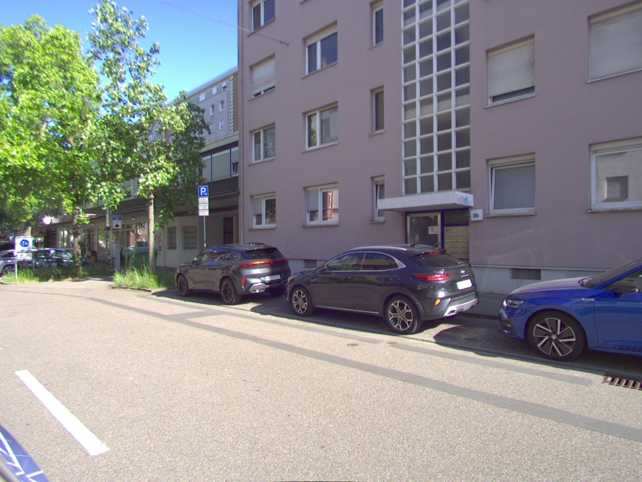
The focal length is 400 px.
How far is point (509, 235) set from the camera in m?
9.86

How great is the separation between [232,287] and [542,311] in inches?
291

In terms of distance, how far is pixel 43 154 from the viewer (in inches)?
687

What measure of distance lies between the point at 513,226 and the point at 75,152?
68.7 feet

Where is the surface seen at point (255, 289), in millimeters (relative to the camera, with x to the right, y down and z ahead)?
(-1697, 1223, 10380)

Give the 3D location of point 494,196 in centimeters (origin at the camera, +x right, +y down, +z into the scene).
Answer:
(452, -113, 1044)

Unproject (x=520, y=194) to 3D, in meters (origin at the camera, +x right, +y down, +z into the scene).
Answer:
(4.98, -1.12, 9.99)

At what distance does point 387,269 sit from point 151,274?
1160 cm

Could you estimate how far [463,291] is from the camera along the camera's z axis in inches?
275

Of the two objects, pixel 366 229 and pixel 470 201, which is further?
pixel 366 229

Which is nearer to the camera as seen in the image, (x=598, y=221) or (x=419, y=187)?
(x=598, y=221)

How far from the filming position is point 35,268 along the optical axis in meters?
21.2

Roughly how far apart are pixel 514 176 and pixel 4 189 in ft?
68.4

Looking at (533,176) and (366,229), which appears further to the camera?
(366,229)

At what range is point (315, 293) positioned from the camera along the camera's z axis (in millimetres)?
8552

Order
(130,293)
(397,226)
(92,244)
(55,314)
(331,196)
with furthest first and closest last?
(92,244)
(331,196)
(130,293)
(397,226)
(55,314)

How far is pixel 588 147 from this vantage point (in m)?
8.73

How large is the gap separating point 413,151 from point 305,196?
14.6ft

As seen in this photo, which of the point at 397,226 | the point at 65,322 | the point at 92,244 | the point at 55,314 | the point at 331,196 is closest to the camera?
the point at 65,322

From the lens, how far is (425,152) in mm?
13133

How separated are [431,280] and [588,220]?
4618mm

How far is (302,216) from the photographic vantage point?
1505 centimetres

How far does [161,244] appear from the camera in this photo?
1098 inches
